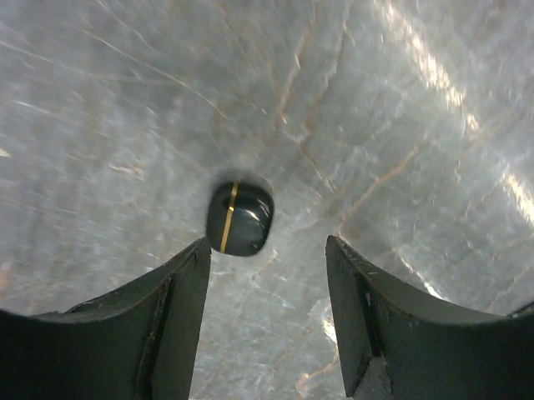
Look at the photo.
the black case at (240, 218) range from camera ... 21.4cm
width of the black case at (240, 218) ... 4.3cm
